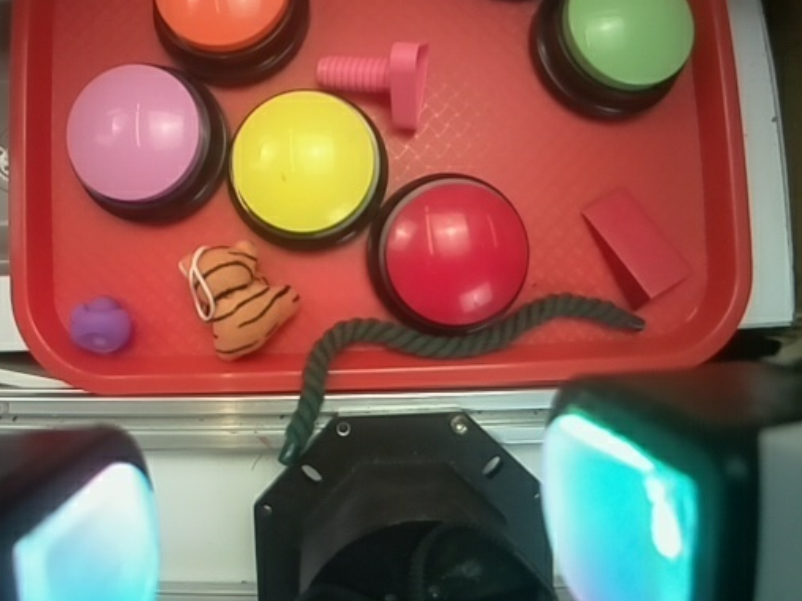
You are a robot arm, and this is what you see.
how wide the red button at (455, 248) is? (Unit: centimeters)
7.9 cm
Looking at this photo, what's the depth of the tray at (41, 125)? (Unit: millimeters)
294 mm
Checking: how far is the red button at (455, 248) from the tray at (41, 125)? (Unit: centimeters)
24.6 cm
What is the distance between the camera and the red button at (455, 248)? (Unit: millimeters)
257 mm
